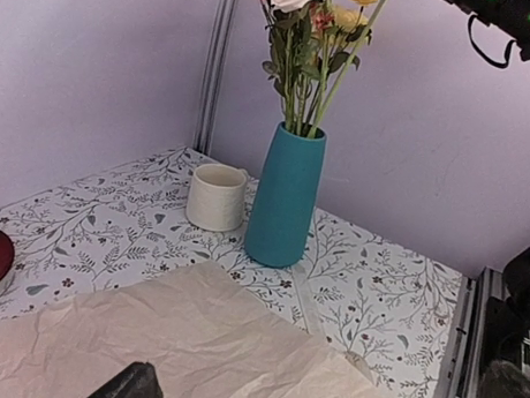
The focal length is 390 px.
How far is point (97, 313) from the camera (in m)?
0.404
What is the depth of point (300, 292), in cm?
56.5
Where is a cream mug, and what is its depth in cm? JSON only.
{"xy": [216, 201], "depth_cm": 62.0}
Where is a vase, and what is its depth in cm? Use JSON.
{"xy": [282, 211], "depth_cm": 55.6}
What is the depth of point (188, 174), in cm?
80.0
